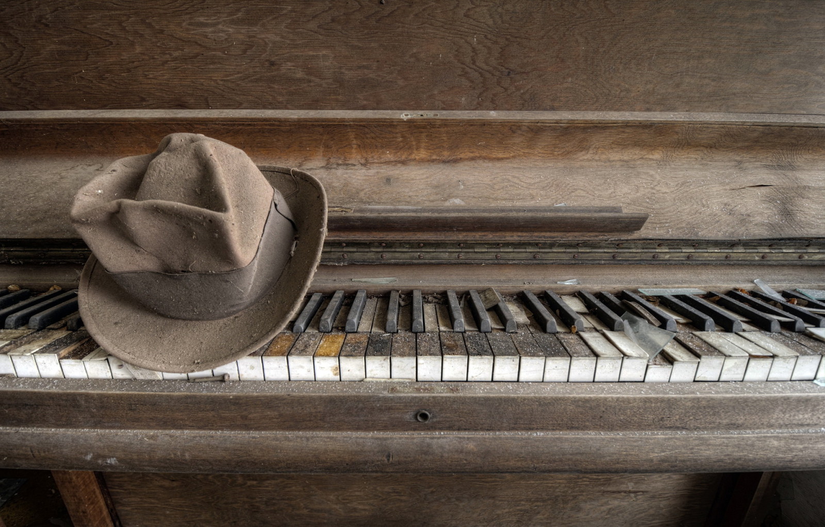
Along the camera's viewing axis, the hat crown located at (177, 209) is 0.330 m out.
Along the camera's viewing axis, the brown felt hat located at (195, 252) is 0.354 m out.
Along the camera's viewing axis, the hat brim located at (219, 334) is 0.404 m out.
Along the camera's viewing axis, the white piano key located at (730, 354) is 0.396 m out.
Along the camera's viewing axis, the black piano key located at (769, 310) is 0.456 m out.
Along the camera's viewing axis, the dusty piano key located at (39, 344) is 0.415 m out.
